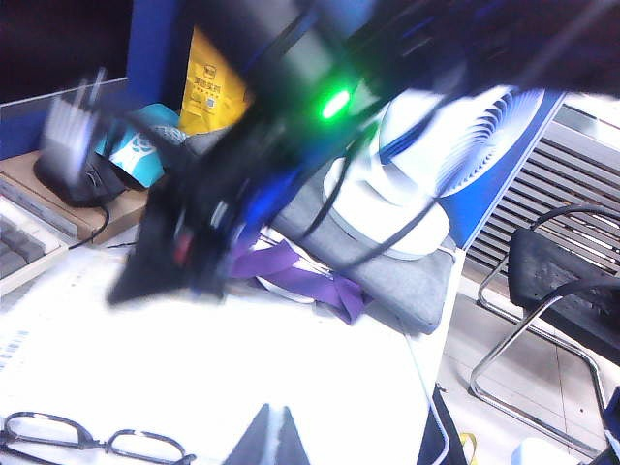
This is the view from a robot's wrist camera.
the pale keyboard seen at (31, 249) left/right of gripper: Left.
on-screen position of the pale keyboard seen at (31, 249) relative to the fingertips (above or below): Above.
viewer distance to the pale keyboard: 43.8cm.
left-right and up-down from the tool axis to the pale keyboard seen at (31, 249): Left 27.8cm; down 14.7cm.
